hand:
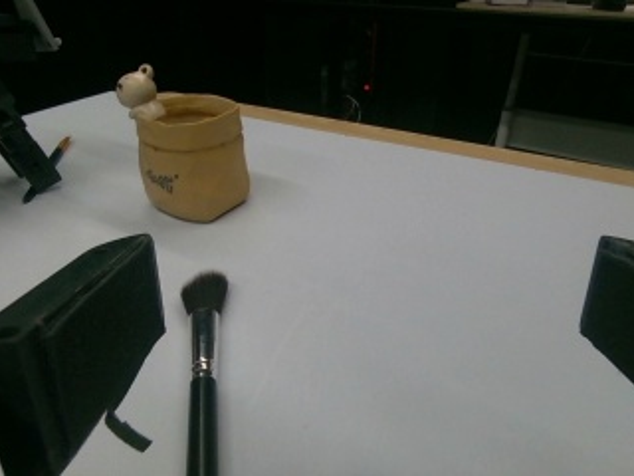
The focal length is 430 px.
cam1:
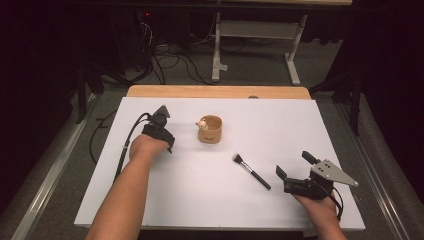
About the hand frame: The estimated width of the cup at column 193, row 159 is 77mm.
